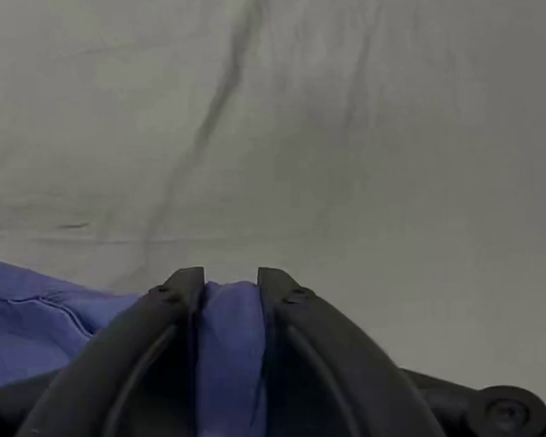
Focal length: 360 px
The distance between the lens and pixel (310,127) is 0.304 m.
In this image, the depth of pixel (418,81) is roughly 0.315 m.
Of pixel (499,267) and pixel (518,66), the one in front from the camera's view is pixel (499,267).
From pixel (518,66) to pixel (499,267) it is 0.227 m.
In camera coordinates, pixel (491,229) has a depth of 0.271 m.
